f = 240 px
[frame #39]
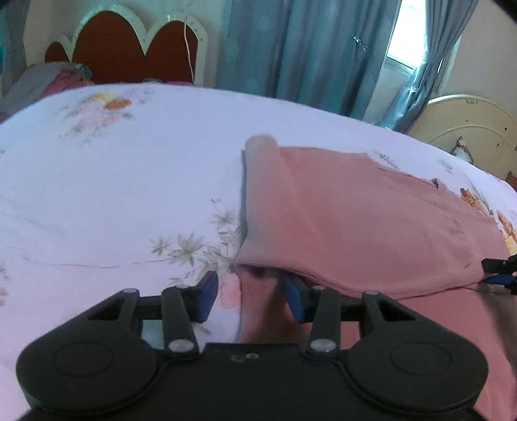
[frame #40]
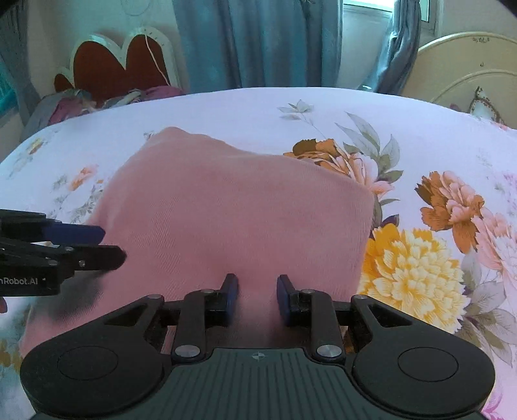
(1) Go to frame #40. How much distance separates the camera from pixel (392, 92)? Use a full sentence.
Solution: The camera is separated from pixel (392, 92) by 0.876 m.
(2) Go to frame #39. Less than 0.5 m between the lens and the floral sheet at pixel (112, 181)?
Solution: Yes.
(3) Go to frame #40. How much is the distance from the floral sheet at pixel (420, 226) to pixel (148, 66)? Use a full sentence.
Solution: As the crow flies, the floral sheet at pixel (420, 226) to pixel (148, 66) is 1.606 m.
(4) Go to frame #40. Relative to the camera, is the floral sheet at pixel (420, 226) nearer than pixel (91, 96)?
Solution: Yes.
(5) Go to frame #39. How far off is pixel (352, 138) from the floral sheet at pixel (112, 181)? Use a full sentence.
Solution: The Euclidean distance from the floral sheet at pixel (112, 181) to pixel (352, 138) measures 0.413 m.
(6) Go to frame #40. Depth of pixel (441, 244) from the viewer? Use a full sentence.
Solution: Pixel (441, 244) appears at a camera distance of 0.155 m.
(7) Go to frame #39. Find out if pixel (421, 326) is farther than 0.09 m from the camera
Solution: No.
